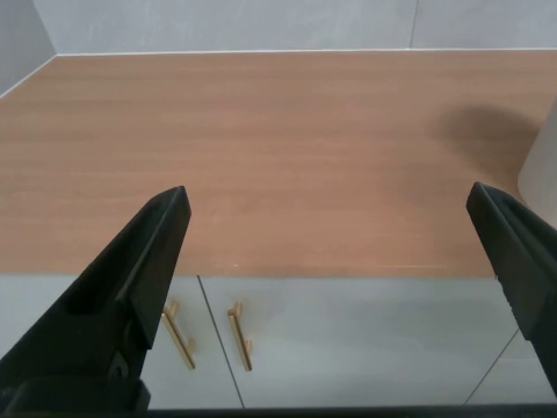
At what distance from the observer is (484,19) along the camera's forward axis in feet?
2.508

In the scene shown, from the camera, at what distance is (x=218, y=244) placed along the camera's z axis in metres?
0.440

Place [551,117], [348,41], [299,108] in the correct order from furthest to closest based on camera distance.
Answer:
[348,41], [299,108], [551,117]

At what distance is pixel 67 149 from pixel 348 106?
0.461 meters

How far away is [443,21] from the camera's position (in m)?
0.776

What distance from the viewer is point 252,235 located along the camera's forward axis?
1.467 ft

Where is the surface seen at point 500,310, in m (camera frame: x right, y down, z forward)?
(0.259, 0.118, 0.421)

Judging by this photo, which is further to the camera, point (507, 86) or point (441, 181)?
point (507, 86)

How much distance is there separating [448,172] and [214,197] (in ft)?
1.042

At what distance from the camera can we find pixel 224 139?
1.966 feet

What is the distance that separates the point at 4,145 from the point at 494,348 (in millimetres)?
809

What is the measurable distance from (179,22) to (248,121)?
1.175 ft

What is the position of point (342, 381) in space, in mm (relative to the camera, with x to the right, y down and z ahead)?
(106, 283, 611)

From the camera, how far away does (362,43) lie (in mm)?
822

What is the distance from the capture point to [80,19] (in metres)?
0.845

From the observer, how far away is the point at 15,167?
0.590m

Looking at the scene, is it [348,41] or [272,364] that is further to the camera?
[348,41]

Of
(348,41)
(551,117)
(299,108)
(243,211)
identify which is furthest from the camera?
(348,41)

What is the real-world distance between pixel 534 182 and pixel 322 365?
377 millimetres

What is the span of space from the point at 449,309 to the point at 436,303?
2.3cm

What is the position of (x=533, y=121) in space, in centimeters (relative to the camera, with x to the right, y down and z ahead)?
(41.1, -14.1, 58.2)

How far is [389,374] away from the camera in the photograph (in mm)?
577

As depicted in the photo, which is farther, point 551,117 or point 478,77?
point 478,77
